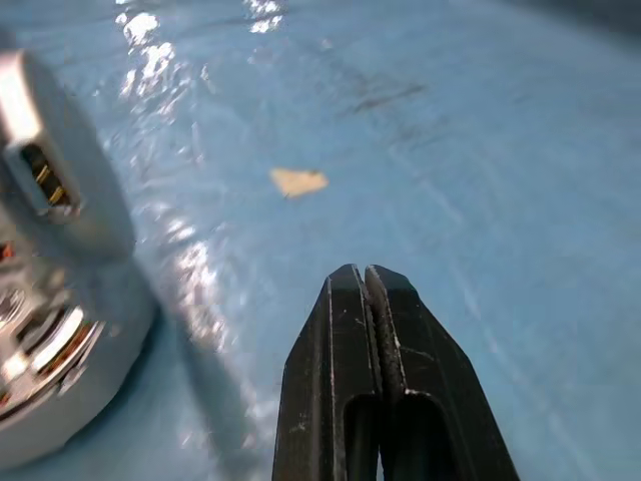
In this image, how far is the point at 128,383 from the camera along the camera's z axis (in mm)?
149

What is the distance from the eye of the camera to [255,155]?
0.236m

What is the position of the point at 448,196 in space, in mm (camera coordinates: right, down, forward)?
(67, -23, 204)

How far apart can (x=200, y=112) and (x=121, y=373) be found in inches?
7.46

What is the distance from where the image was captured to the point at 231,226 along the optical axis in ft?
0.654

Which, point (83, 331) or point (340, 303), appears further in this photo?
point (83, 331)

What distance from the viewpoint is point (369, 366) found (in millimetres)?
64

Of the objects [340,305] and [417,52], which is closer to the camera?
[340,305]

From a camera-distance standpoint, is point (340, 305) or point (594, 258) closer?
point (340, 305)

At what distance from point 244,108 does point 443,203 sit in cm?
15.2

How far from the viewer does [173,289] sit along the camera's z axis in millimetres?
177

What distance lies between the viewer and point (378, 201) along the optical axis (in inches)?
8.05

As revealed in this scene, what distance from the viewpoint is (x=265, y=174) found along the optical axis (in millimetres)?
224

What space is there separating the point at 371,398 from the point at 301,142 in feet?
0.657

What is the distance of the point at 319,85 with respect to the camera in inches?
11.18

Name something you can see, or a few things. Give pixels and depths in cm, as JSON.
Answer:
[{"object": "small tan scrap", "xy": [297, 180], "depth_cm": 21.9}]

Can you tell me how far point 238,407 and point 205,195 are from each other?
11.7cm

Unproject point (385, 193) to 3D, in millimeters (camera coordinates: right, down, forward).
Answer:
(36, -25, 208)
